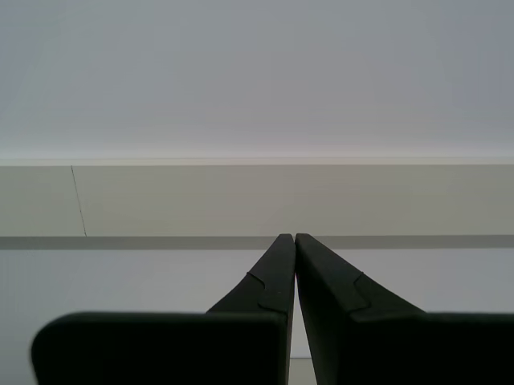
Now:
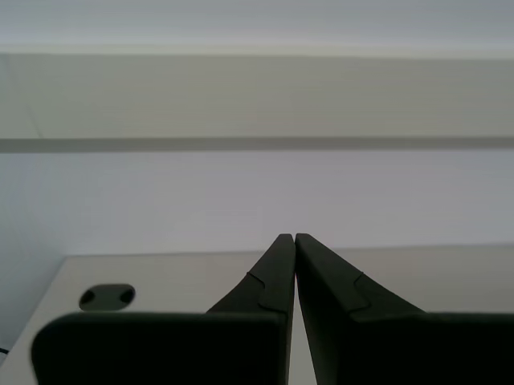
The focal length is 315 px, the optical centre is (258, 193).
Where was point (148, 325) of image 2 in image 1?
on the gripper
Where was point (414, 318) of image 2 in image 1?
on the gripper
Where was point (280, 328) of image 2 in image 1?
on the gripper
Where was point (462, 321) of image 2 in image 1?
on the gripper
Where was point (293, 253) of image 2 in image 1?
on the gripper
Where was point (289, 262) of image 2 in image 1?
on the gripper
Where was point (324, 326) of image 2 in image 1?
on the gripper
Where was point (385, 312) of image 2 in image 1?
on the gripper
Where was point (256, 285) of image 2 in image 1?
on the gripper
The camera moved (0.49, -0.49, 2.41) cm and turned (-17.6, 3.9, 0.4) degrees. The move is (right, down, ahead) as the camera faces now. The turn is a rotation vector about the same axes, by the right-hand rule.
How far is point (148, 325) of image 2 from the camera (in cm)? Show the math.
Match in image 1: it moves with the camera, so can't triangulate
Depth by eye ≈ 3.3 cm
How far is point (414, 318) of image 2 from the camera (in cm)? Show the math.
Match in image 1: it moves with the camera, so can't triangulate
Depth by eye ≈ 3.7 cm
